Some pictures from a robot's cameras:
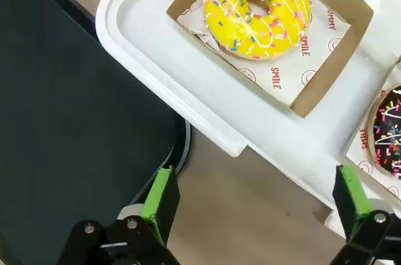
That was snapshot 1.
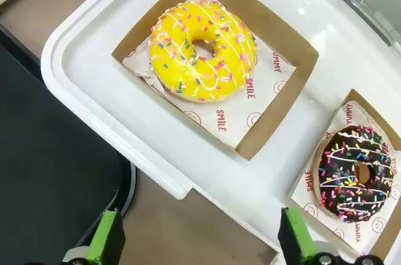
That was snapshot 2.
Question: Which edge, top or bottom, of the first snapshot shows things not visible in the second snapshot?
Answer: bottom

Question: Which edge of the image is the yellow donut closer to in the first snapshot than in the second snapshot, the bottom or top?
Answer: top

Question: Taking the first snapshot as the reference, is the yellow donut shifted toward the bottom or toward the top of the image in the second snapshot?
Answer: toward the bottom

